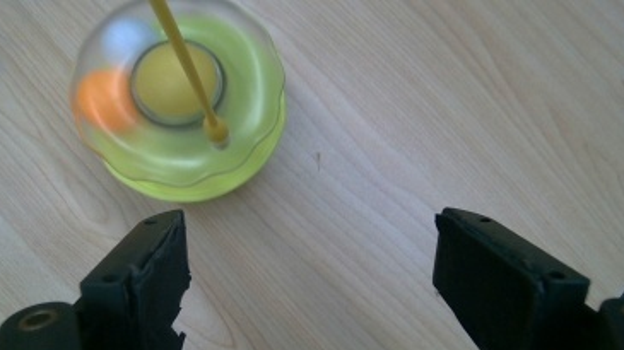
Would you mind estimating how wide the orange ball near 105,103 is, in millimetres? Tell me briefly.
A gripper closing on the orange ball near 105,103 needs an opening of about 21 mm.
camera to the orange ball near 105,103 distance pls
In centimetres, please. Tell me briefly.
The orange ball near 105,103 sits 14.3 cm from the camera.
